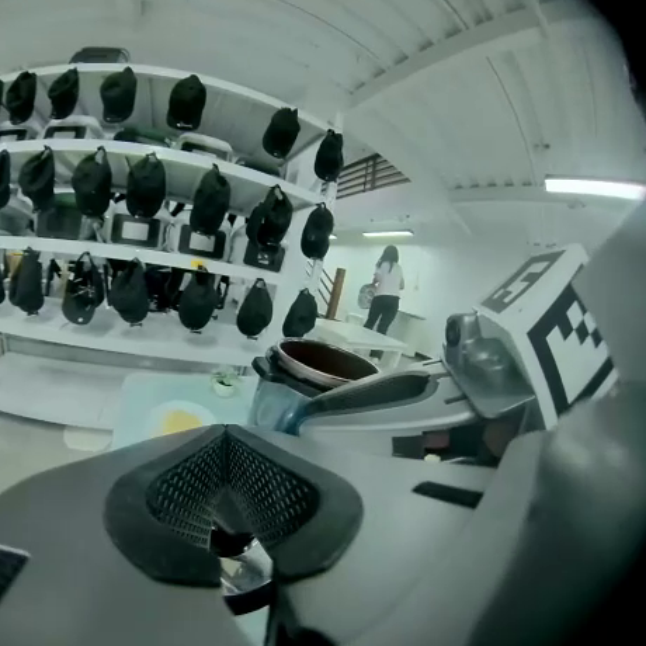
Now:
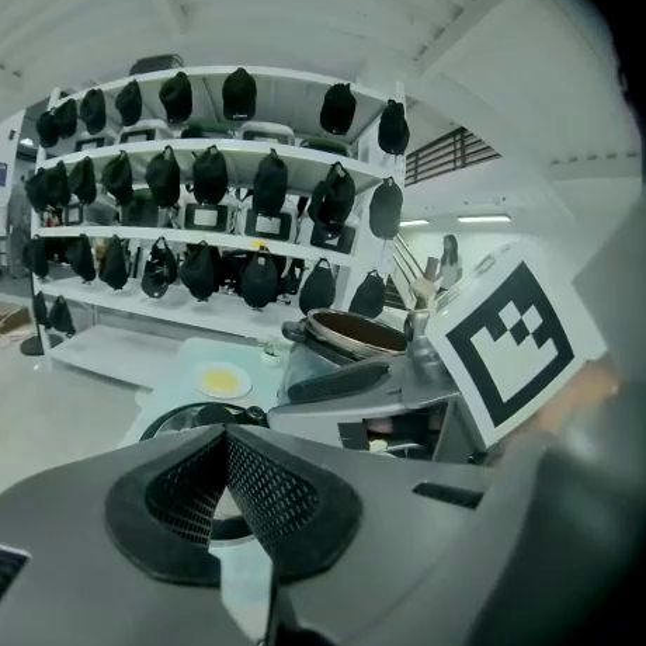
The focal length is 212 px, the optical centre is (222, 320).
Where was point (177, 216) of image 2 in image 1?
[103, 228]
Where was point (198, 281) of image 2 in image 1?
[134, 305]
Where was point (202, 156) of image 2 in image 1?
[140, 164]
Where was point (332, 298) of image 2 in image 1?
[270, 317]
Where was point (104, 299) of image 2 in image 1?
[17, 326]
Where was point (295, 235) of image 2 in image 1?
[229, 253]
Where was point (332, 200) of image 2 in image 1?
[271, 222]
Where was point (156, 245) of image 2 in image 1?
[80, 261]
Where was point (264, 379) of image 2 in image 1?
[225, 411]
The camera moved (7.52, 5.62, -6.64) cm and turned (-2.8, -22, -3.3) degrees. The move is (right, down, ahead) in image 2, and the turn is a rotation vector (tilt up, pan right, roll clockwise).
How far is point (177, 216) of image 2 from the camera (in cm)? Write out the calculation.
Match in image 1: (103, 228)
Lens distortion: too large to triangulate
Depth ≈ 109.6 cm
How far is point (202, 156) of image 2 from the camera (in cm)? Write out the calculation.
Match in image 1: (140, 164)
Lens distortion: too large to triangulate
Depth ≈ 72.9 cm
